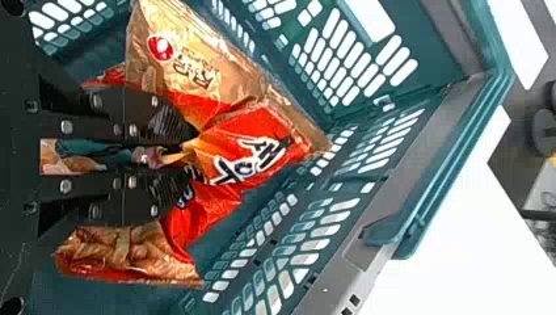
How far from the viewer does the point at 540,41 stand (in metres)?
2.004

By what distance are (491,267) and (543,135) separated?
6.880ft

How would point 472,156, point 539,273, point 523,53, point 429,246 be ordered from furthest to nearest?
1. point 523,53
2. point 539,273
3. point 472,156
4. point 429,246

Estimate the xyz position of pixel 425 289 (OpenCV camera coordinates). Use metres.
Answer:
(0.172, 0.156, 0.330)

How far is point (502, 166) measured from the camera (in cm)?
172.9

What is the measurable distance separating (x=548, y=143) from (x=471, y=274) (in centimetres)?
218.3

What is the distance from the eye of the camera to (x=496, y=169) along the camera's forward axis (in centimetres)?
170.2

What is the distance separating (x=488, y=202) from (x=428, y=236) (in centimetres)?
12.5

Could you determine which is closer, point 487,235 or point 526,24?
point 487,235

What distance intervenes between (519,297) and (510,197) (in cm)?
173.8

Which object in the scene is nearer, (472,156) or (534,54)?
(472,156)

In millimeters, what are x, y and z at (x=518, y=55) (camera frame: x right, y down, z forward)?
(1595, -667, 1870)

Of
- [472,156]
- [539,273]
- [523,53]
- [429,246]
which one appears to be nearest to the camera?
[429,246]

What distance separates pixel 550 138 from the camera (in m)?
1.877

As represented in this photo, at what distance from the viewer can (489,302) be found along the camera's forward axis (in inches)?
14.74

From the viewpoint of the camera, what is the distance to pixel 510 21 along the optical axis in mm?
1858

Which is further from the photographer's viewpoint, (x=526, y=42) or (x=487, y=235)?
(x=526, y=42)

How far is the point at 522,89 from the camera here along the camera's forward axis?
6.131 ft

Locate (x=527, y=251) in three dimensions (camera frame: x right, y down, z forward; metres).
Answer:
(0.369, 0.141, 0.417)

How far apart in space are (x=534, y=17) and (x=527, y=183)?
1173 mm

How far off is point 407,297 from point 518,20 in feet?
7.923

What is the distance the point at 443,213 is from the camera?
1.151ft

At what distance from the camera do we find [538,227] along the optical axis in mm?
1823
